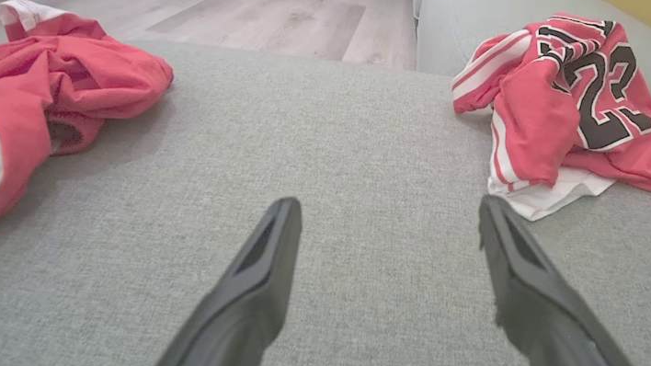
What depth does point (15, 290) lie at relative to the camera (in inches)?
8.95

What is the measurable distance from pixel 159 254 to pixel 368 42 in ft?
5.612

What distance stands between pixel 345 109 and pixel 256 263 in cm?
29.8

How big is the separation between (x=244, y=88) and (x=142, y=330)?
0.246m

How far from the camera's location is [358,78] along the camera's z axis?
0.449 meters

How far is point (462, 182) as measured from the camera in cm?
29.4

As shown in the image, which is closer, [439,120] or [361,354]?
[361,354]

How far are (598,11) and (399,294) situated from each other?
108.6 cm

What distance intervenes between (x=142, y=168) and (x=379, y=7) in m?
2.273

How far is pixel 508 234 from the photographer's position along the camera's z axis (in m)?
0.087

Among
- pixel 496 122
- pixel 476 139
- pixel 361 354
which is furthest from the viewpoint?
pixel 476 139

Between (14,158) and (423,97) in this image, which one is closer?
(14,158)

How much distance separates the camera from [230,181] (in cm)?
29.0

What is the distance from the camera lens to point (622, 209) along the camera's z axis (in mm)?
277

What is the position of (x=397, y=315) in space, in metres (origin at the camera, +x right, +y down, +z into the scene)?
(0.035, 0.065, 0.216)

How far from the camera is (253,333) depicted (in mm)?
79

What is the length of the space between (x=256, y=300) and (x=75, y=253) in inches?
7.88

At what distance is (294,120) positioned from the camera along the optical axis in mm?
357

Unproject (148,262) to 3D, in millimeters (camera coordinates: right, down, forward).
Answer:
(-88, 40, 239)

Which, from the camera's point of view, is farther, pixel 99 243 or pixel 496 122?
pixel 496 122

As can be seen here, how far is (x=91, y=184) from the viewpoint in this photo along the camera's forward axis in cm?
28.4

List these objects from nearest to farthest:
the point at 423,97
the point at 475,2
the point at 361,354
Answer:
the point at 361,354, the point at 423,97, the point at 475,2

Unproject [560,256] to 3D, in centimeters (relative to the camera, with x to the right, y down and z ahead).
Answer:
(13.5, 4.3, 24.4)
